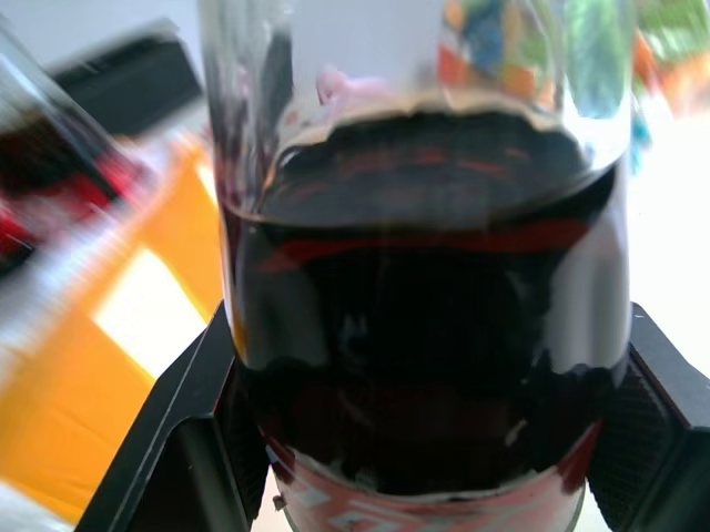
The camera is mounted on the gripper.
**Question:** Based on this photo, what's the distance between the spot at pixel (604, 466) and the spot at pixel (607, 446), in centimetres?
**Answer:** about 0.3 centimetres

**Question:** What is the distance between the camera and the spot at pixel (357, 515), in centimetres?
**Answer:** about 6.0 centimetres

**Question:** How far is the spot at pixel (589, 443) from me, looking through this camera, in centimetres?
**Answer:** about 6.4 centimetres

